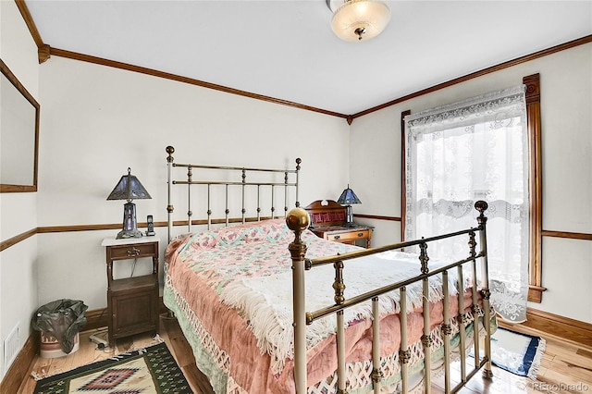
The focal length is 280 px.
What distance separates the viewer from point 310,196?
390 cm

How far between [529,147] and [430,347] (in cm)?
212

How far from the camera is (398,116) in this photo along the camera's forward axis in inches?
142

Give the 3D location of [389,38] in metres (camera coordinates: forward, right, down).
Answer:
(2.19, 0.74, -1.24)

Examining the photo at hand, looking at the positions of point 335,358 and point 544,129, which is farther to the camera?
point 544,129

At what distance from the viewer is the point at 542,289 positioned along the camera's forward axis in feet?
7.89

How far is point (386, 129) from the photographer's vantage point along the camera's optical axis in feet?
12.4

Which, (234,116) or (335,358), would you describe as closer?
(335,358)

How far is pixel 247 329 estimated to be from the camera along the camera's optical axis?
1186 millimetres

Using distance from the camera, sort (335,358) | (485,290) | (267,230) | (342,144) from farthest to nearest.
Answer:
(342,144)
(267,230)
(485,290)
(335,358)

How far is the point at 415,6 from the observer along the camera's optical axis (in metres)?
1.82

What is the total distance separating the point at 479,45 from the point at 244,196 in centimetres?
268

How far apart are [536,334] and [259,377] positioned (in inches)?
104

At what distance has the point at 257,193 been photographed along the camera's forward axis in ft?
11.2

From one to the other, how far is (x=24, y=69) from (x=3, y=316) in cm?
161

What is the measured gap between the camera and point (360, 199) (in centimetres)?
417

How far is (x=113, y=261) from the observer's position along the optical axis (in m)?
2.34

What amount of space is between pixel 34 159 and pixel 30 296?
1.03m

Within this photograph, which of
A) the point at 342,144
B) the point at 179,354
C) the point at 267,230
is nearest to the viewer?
the point at 179,354

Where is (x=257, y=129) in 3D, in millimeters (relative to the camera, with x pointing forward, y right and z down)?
(3430, -472, -824)

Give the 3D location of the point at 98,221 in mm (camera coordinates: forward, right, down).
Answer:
(2541, -1798, 223)

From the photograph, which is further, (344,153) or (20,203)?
(344,153)

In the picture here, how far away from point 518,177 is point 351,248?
1.63m
